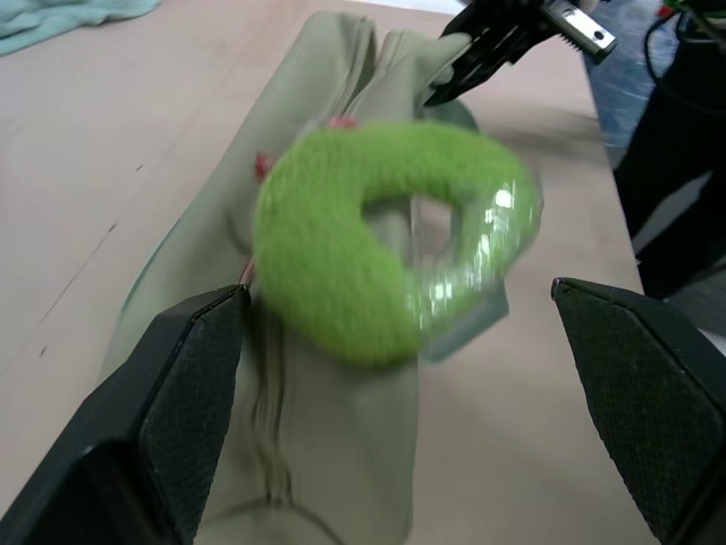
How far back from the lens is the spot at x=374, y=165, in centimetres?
9.8
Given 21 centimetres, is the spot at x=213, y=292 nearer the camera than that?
Yes.
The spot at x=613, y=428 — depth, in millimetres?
79
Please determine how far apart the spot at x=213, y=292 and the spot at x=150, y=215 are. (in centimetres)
26.0
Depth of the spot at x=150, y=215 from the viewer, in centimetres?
32.5
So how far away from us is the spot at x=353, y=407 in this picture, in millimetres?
105
